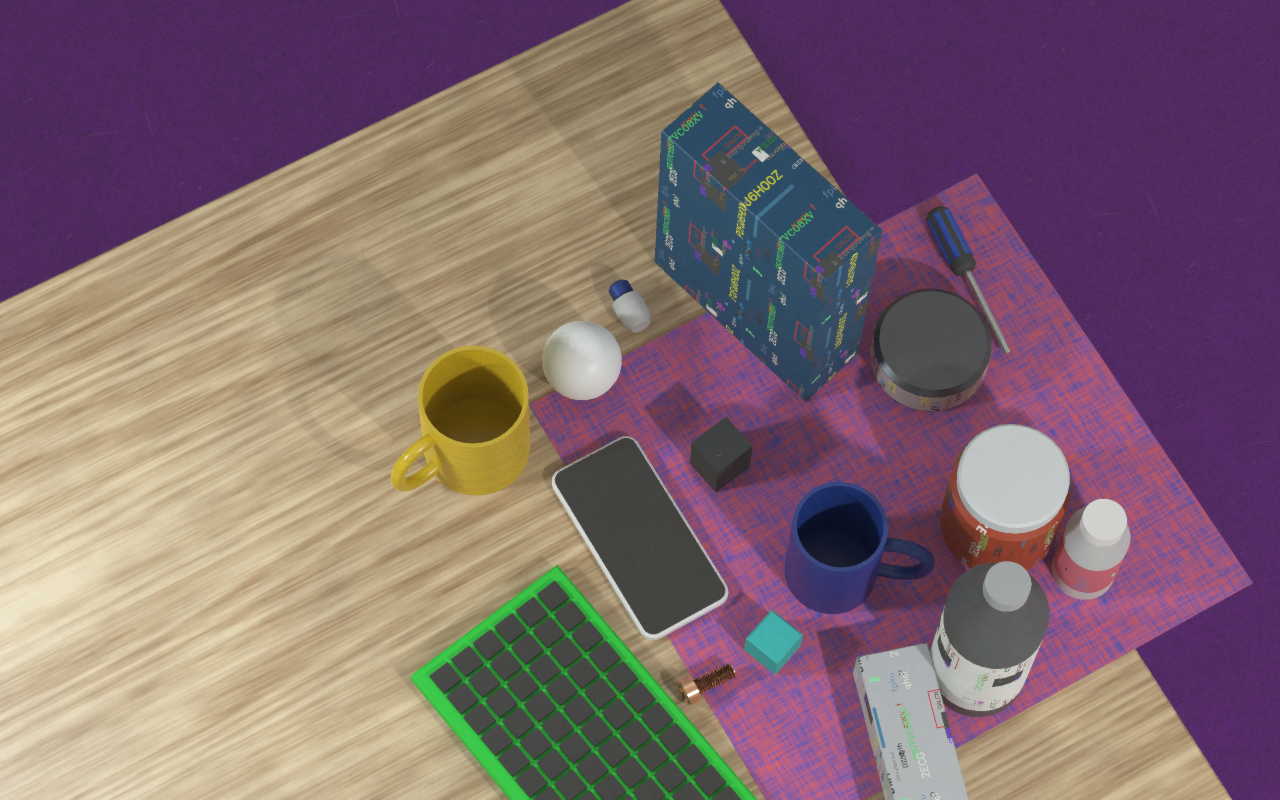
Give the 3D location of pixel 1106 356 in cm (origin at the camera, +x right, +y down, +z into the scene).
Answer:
(46.6, -4.3, 325.6)

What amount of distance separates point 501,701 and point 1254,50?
1.478 meters

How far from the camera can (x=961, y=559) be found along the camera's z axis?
2.294 metres

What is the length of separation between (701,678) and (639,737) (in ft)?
0.202

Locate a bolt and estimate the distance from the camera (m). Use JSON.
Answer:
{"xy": [704, 683], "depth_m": 2.253}

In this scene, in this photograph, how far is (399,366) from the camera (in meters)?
2.356

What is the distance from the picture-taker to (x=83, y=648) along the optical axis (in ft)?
7.448

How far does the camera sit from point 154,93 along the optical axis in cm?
334.9

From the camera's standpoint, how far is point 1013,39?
3391 millimetres

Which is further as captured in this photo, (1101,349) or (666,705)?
(1101,349)

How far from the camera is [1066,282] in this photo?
3286mm

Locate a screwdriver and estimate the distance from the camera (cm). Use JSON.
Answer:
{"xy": [961, 261], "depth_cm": 237.4}

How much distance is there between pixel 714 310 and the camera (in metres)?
2.362

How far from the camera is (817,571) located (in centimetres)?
221.8

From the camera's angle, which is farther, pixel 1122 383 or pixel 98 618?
pixel 1122 383

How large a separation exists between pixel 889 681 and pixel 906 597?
0.085 m

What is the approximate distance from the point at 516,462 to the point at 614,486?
0.073 m

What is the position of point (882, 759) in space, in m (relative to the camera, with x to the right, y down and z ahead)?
(0.165, 0.244, 2.215)
